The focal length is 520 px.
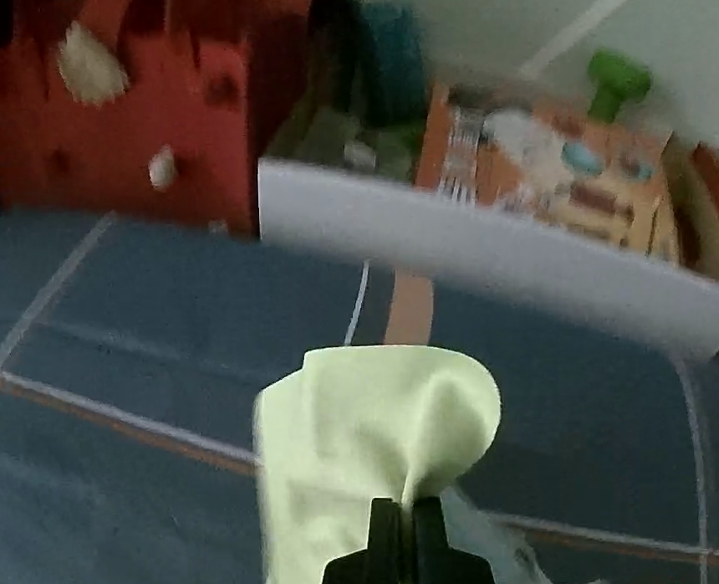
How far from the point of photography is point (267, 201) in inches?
14.89

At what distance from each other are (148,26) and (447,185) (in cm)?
26.9

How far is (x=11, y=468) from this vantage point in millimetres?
215

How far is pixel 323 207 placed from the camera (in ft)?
1.215

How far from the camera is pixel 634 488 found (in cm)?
25.1

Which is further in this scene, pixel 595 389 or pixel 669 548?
pixel 595 389

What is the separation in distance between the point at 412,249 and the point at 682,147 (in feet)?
1.475

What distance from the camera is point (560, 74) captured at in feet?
1.809

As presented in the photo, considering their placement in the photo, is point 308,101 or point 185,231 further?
point 308,101

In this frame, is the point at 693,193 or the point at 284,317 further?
the point at 693,193

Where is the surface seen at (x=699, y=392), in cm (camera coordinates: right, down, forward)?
(24.6, 6.4, 30.9)

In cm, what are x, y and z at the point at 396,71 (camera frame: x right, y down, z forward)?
(3.6, -24.4, 53.0)

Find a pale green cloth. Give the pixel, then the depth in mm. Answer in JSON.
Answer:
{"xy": [373, 442], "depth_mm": 122}

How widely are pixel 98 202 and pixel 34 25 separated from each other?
176 millimetres

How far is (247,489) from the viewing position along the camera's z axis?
0.230m

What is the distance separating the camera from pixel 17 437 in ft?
0.747

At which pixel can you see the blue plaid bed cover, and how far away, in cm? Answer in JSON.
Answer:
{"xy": [64, 473], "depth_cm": 21.9}

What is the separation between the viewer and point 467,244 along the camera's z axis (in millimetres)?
361

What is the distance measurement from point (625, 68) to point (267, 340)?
47.6 centimetres
